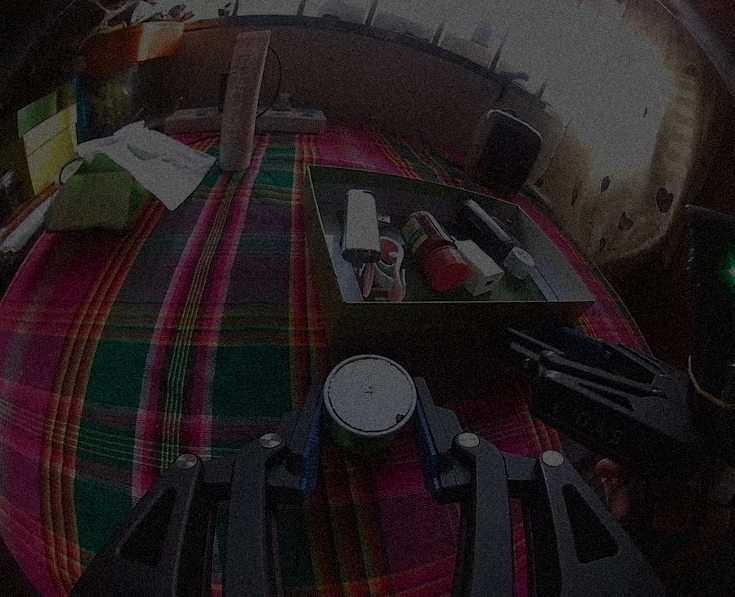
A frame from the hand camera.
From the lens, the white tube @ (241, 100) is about 193 millimetres away.
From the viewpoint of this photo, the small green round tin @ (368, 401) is 98 millimetres away.
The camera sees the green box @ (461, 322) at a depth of 153 millimetres.
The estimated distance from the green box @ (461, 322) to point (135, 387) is 175 millimetres.
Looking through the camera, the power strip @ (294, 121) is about 357 millimetres away.
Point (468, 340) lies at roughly 173 millimetres from the camera.
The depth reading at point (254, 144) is 308 millimetres.
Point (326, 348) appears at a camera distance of 143 millimetres.
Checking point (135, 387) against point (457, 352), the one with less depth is point (135, 387).
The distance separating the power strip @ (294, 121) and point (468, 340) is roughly 387 millimetres.
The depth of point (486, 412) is 142 millimetres.
